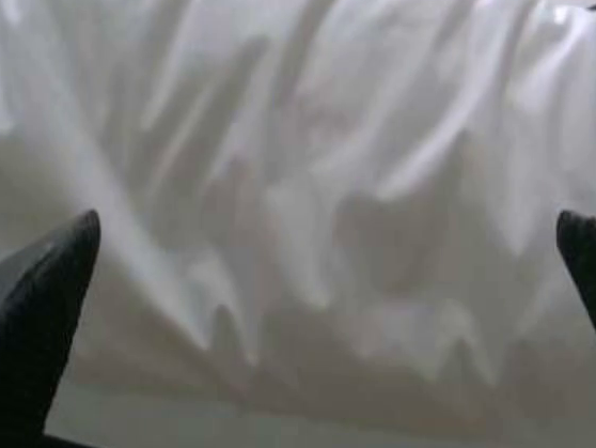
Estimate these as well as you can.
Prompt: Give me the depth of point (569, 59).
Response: 0.268 m

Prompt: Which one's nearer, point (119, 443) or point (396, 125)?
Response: point (396, 125)

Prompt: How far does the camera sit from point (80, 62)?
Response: 0.268 m

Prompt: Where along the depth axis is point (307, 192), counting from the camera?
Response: 0.263 m

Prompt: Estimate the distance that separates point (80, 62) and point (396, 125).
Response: 0.165 m

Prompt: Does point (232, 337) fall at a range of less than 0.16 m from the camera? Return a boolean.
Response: false

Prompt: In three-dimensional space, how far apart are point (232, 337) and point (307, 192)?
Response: 0.070 m

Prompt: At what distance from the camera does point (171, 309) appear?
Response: 0.274 m

